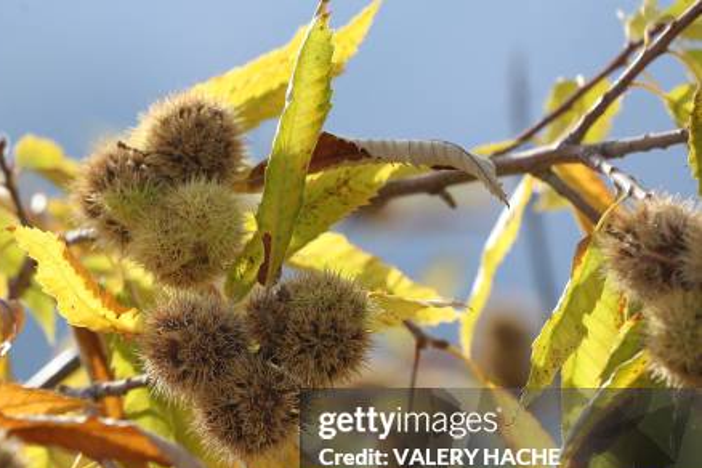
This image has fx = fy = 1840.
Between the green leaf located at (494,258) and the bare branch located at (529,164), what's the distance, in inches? 2.9 in
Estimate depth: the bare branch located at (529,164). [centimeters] 91.6 cm
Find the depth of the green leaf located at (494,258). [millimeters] 974 mm
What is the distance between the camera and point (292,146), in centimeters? 78.0 cm
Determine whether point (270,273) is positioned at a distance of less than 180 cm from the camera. yep
